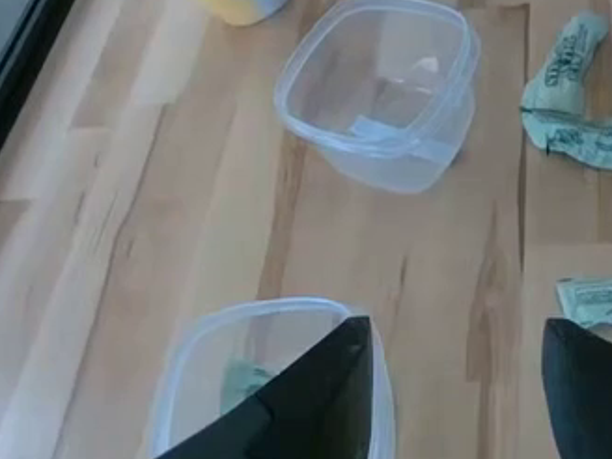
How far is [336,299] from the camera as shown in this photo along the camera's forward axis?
0.952ft

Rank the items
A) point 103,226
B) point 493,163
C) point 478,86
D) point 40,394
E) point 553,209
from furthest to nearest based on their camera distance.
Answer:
point 103,226 → point 40,394 → point 478,86 → point 493,163 → point 553,209

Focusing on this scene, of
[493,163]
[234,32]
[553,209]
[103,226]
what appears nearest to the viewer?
[553,209]

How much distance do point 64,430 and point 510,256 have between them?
9.25 inches

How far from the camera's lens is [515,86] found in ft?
1.001

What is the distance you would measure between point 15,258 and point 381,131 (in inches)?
9.27

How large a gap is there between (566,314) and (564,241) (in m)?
0.038

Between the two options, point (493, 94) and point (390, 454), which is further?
point (493, 94)

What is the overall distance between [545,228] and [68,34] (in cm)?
39.7

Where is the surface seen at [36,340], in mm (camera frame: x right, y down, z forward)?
(-145, 61, 356)

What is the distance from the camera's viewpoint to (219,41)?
0.419 m

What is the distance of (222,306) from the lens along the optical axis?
0.315 m

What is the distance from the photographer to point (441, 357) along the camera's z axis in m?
0.255

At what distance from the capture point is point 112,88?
0.439 m

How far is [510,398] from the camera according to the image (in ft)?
0.769

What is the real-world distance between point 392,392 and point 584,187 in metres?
0.128

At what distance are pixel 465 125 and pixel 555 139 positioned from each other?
47mm

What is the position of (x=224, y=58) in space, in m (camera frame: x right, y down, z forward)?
(-0.051, -0.111, 0.409)

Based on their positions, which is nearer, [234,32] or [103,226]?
[103,226]

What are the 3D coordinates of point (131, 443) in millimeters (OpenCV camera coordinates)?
(-81, 101, 300)

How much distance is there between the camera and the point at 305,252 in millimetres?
310

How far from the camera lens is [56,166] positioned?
42.2 cm

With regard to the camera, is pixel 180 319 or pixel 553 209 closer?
pixel 553 209
